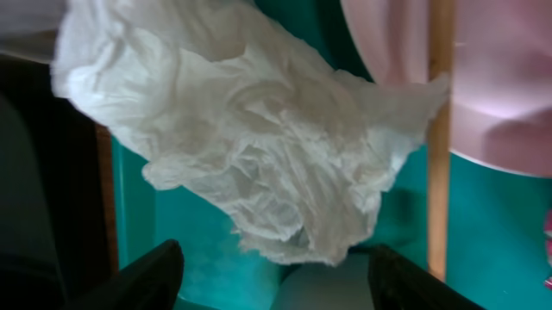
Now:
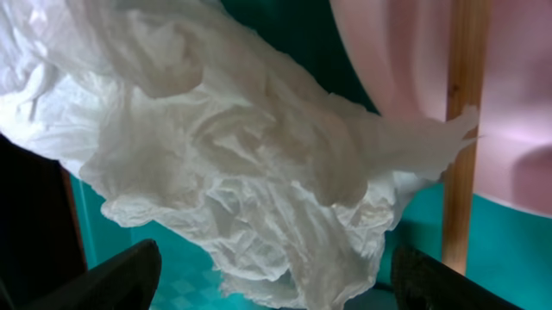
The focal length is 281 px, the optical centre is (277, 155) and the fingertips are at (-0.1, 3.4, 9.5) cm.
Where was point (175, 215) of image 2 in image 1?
[201, 182]
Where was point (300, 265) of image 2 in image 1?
[311, 218]
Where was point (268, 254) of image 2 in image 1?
[282, 214]
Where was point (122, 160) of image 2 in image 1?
[164, 126]
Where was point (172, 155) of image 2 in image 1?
[206, 124]
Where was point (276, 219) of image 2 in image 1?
[291, 178]
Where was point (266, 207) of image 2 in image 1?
[283, 168]
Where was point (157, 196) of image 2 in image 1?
[191, 160]
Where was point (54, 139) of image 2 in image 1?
[110, 107]
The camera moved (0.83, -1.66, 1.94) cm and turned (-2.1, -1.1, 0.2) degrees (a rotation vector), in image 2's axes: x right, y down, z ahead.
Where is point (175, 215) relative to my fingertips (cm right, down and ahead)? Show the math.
In image 1: (201, 182)
Lens distortion: small
Corrected for the turn = (201, 182) rotated by (2.1, 1.1, -0.2) degrees = (207, 172)
Parallax in y = 172 - 215 = -43 px
Pixels from centre = 172 - 155 = 17 px
Depth = (focal length * move down - pixels from centre * move ahead) / parallax = (281 * (-1.66) - 17 * 1.94) / (-43) = (-466.46 - 32.98) / (-43) = -499.44 / (-43) = 11.6 cm
Right of the camera = (x - centre x) * depth / focal length = (175 - 277) * 11.6 / 281 = -4.2 cm
Down from the camera = (y - centre y) * depth / focal length = (215 - 155) * 11.6 / 281 = 2.5 cm
Offset = (right, down, depth) - fingertips = (-4.2, 2.5, 11.6) - (-0.1, 3.4, 9.5) = (-4.1, -0.9, 2.1) cm
Is that point where the fingertips would close? no
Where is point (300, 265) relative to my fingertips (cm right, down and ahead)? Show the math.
In image 1: (311, 218)
Lens distortion: small
Corrected for the turn = (311, 218) rotated by (2.1, 1.1, -0.2) degrees = (316, 207)
Parallax in y = 207 - 265 = -58 px
Pixels from centre = 207 - 155 = 52 px
Depth = (focal length * move down - pixels from centre * move ahead) / parallax = (281 * (-1.66) - 52 * 1.94) / (-58) = (-466.46 - 100.88) / (-58) = -567.34 / (-58) = 9.8 cm
Right of the camera = (x - centre x) * depth / focal length = (300 - 277) * 9.8 / 281 = 0.8 cm
Down from the camera = (y - centre y) * depth / focal length = (265 - 155) * 9.8 / 281 = 3.8 cm
Offset = (right, down, depth) - fingertips = (0.8, 3.8, 9.8) - (-0.1, 3.4, 9.5) = (0.9, 0.4, 0.3) cm
Is that point where the fingertips would close? yes
